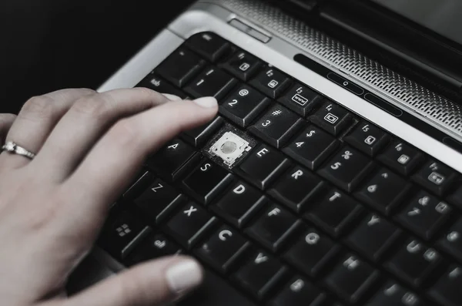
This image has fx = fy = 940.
Prompt: How far do you reckon the key cap at x=346, y=169 is from the black key at x=334, y=212? Reply in plain English.
Response: Estimated: 2.2 cm.

Prompt: Find the distance between the key with printed symbol at x=311, y=146 and the camera. Reply in plain English.
Response: About 41.7 cm.

Prompt: Can you tell how far the key cap at x=346, y=169 is from the camera? Reply in plain English.
Response: About 41.1 cm from the camera.

